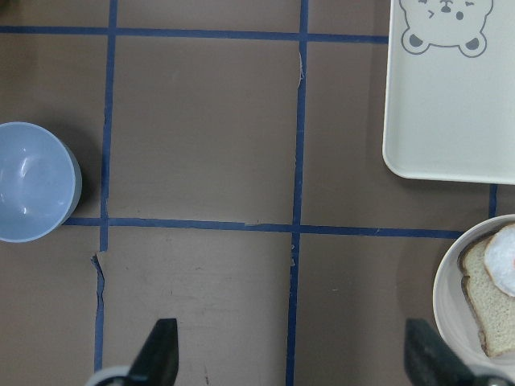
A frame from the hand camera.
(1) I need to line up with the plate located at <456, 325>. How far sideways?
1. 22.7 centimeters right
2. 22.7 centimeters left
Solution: 1
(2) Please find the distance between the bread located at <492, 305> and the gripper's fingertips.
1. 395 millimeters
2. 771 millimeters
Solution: 1
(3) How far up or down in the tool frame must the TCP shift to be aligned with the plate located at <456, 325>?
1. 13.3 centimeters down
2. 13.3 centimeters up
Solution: 1
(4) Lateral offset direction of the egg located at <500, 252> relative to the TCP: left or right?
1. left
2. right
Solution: 2
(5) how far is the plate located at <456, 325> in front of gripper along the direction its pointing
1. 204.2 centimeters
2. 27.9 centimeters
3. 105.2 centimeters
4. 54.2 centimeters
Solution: 2
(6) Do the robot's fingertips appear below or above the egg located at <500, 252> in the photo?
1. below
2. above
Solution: 1
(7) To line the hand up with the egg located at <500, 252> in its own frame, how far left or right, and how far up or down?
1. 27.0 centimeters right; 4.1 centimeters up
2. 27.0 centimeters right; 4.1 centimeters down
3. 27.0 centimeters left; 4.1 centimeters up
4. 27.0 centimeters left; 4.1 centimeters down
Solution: 2
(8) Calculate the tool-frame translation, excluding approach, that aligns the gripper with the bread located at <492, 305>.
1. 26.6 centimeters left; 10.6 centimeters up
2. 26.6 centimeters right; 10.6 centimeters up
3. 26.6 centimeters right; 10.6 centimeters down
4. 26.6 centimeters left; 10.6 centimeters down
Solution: 3
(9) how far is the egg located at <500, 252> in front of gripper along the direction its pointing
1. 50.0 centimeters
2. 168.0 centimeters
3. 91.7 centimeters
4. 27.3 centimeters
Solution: 4
